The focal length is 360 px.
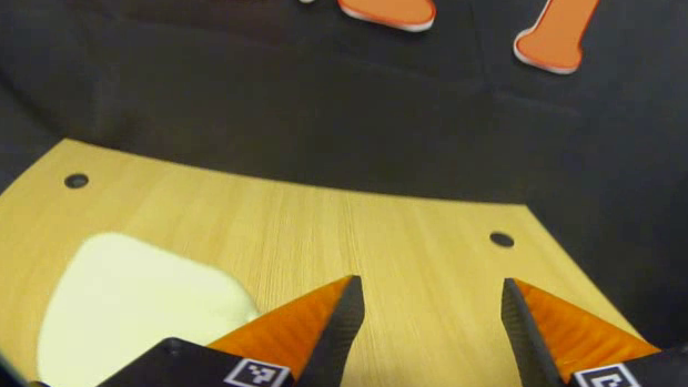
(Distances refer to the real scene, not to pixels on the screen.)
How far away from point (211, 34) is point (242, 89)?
112 mm

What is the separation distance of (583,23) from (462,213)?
49.1 centimetres

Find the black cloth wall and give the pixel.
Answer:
[351, 105]

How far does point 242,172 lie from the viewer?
2.114ft

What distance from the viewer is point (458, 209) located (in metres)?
0.73

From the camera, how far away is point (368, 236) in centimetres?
63.2

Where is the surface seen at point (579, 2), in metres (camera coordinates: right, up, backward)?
(0.364, 0.342, -0.394)

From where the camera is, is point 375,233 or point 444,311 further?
point 375,233

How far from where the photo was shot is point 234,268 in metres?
0.53

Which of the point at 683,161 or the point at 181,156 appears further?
the point at 181,156

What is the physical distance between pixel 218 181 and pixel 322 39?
39.4cm

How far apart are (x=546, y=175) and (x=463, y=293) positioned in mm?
346

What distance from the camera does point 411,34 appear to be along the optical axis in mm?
482

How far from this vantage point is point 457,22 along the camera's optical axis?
466 millimetres

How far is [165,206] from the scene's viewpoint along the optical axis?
61.3 cm

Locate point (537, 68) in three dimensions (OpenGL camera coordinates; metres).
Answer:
(0.322, 0.237, -0.497)

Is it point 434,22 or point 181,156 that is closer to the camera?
point 434,22

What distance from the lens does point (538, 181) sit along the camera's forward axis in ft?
2.16
